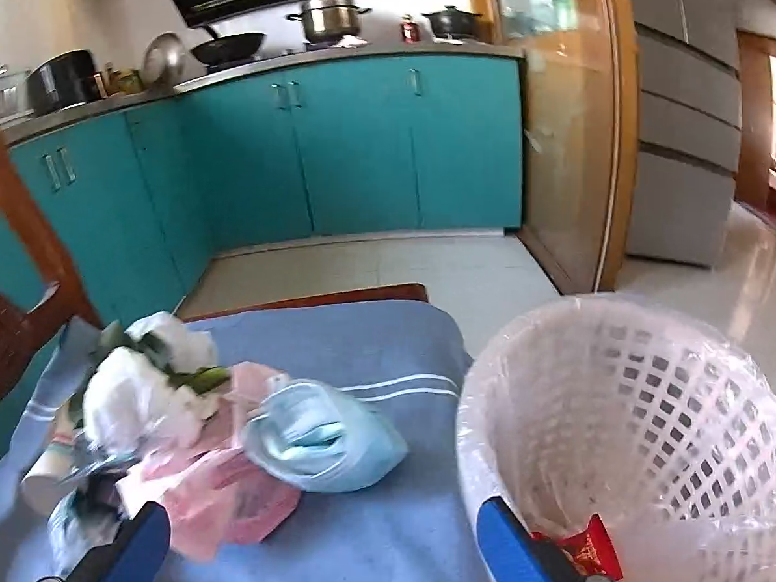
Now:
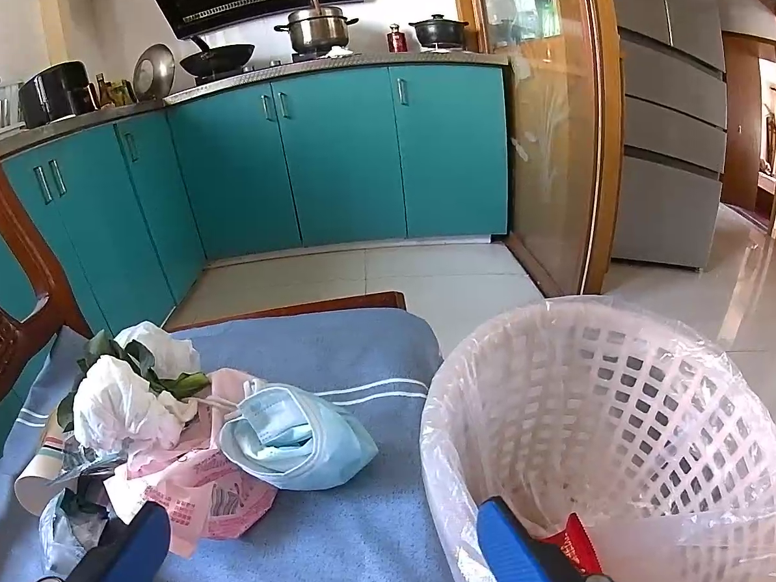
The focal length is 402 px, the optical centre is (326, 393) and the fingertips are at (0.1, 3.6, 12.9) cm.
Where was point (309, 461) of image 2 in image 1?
[341, 462]
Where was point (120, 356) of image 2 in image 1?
[135, 348]
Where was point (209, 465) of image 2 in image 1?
[232, 465]
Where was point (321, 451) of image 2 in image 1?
[351, 451]
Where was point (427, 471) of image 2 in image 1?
[465, 474]
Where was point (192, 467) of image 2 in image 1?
[214, 468]
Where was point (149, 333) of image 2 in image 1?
[165, 324]
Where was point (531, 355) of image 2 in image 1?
[559, 354]
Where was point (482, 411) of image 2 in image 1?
[512, 410]
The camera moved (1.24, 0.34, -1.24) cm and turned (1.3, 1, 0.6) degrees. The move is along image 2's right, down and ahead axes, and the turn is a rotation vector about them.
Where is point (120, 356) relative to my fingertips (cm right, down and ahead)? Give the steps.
Match in image 1: (135, 348)
Lens distortion: too large to triangulate
Depth by eye ≈ 23.4 cm
Right of the camera ≈ -13.3 cm
Down from the camera ≈ -2.4 cm
Offset = (right, down, depth) - fingertips = (-13.3, -2.4, 23.4) - (0.1, 3.6, 12.9) = (-13.4, -6.0, 10.5) cm
Between the fingers? no
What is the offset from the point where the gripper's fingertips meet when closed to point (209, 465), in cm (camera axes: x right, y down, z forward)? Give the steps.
Match in image 1: (232, 465)
Lens distortion: too large to triangulate
Depth by eye ≈ 21.5 cm
Right of the camera ≈ -6.5 cm
Down from the camera ≈ 4.0 cm
Offset = (right, down, depth) - fingertips = (-6.5, 4.0, 21.5) - (0.1, 3.6, 12.9) = (-6.6, 0.4, 8.6) cm
Between the fingers? no
